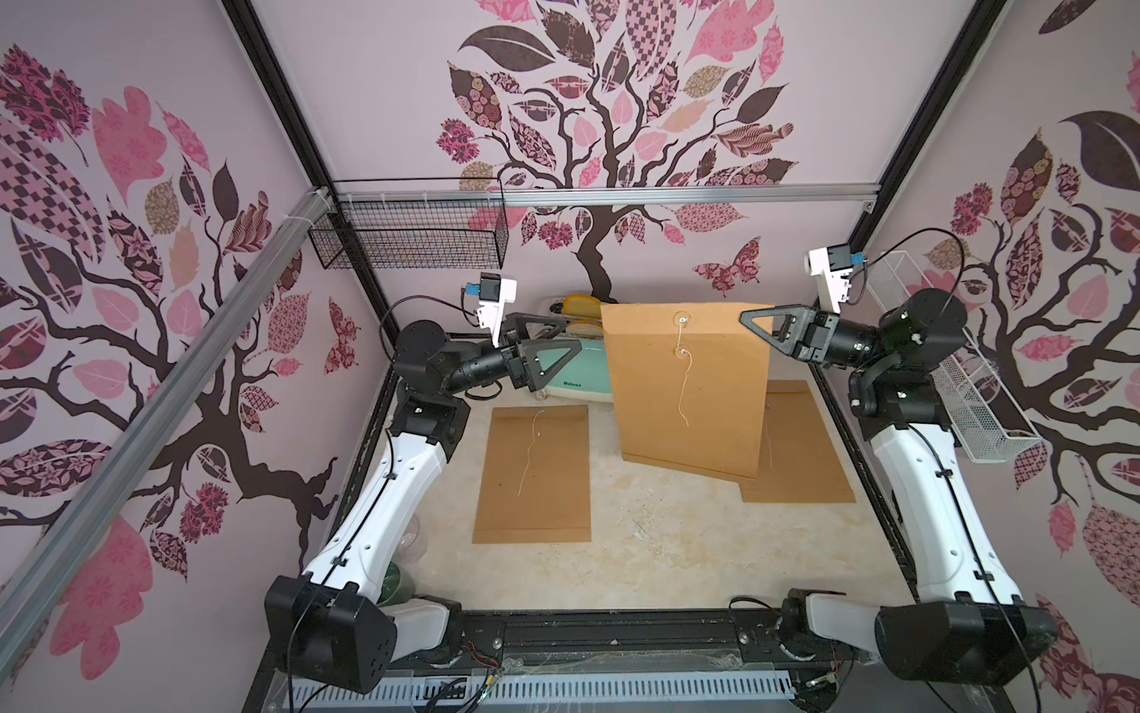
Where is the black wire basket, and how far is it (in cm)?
(460, 221), 95.1 cm
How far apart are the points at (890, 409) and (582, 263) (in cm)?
78.5
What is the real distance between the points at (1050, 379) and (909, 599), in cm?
45.6
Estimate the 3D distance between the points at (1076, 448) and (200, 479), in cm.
125.7
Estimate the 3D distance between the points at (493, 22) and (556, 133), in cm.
20.2
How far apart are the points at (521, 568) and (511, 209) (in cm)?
76.9
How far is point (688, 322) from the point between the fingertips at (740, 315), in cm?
6.8
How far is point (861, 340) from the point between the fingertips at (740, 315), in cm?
14.4
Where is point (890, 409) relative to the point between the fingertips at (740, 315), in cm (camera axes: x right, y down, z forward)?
14.0, 11.8, -8.6
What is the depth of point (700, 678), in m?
0.720
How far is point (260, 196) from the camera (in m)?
0.750
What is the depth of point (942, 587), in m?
0.400
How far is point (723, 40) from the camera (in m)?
0.745
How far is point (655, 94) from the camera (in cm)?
80.7
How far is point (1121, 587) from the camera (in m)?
0.551
